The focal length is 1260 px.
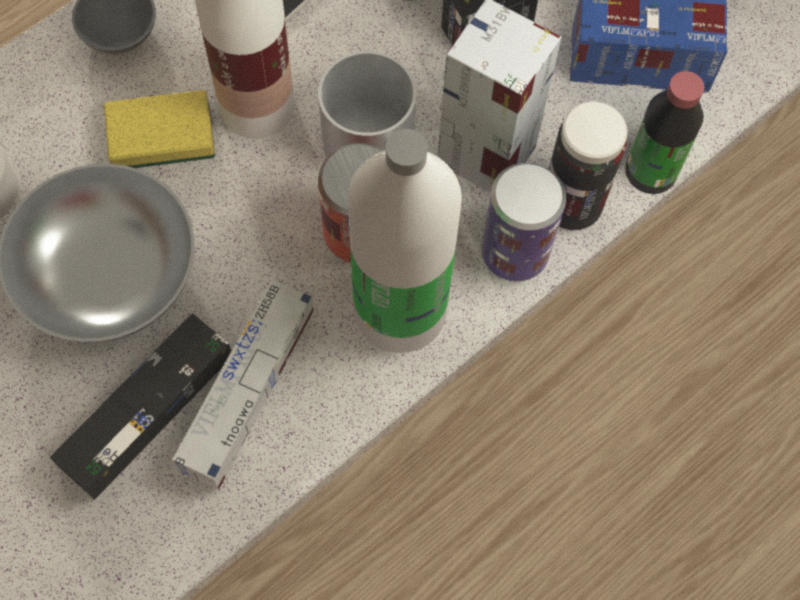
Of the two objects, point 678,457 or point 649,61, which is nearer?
point 649,61

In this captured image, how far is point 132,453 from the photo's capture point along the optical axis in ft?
3.655

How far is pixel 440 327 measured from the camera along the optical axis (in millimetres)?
1167

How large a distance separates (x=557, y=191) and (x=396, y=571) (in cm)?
105.5

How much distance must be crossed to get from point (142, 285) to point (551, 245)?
386 mm

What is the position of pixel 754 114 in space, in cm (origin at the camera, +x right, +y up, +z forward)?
(35.9, 18.8, 127.3)

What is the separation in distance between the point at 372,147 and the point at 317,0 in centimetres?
26.8

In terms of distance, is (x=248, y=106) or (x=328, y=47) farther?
(x=328, y=47)

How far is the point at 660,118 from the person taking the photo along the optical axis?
1130 mm

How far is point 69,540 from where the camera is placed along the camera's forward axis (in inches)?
43.29

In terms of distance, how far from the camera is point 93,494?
1.101m

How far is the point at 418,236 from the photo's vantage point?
94.9cm

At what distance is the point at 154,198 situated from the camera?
3.912 feet

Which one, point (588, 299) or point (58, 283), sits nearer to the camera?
point (58, 283)

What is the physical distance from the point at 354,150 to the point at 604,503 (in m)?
1.099

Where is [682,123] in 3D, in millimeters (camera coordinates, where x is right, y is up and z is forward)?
(253, 158, 1124)

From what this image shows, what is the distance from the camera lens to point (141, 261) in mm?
1197
